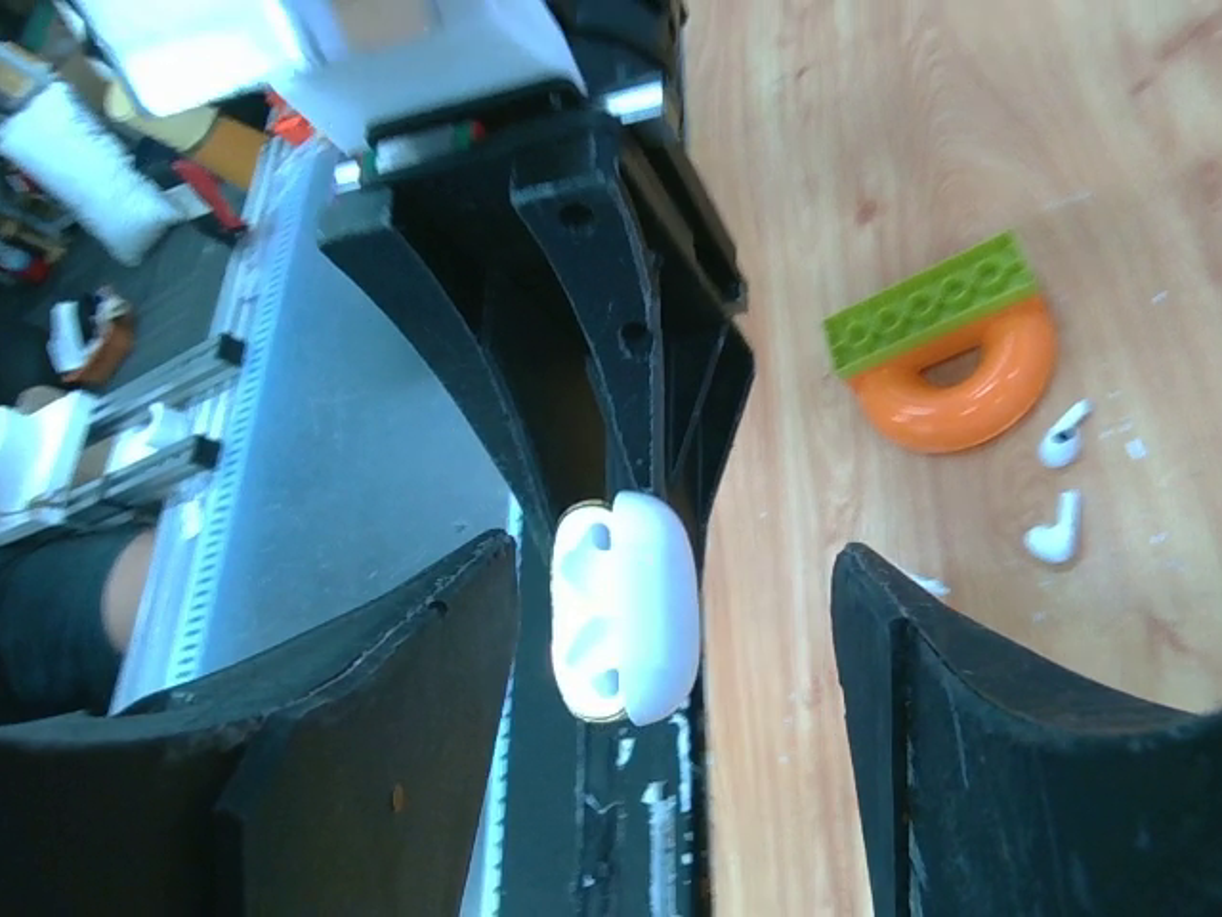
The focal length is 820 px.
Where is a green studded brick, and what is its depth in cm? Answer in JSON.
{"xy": [980, 281], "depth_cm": 36.8}
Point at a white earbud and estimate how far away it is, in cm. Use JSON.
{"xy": [1049, 539], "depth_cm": 33.1}
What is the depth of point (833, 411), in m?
0.421
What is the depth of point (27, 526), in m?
0.859
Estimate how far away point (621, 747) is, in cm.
41.8
